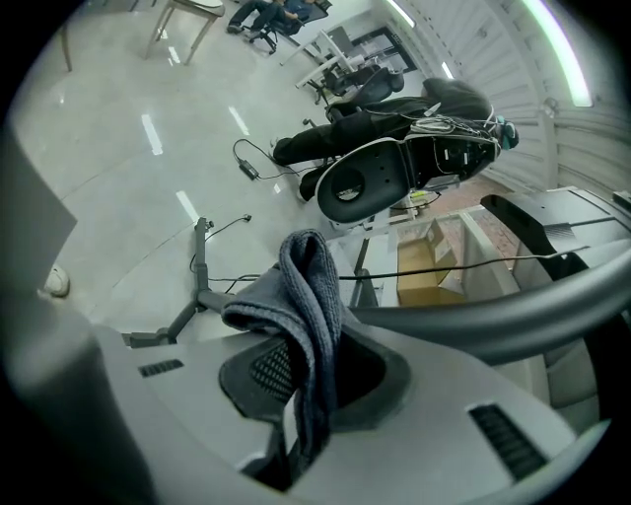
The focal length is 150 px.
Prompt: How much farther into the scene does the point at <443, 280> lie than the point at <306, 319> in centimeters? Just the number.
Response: 35.1

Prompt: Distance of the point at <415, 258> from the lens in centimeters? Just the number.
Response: 58.7

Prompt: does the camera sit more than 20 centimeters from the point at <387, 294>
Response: yes

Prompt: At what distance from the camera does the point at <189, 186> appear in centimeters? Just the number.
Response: 53.4

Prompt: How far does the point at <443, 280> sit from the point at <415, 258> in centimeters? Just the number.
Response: 17.0

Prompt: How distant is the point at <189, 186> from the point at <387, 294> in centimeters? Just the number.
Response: 98.7

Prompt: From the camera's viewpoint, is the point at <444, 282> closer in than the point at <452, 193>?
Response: yes

